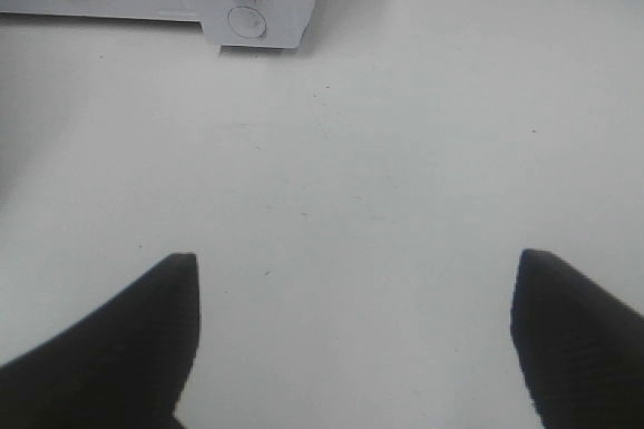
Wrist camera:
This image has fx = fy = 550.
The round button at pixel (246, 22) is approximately four centimetres in width.
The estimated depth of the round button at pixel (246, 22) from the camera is fifty-two centimetres.
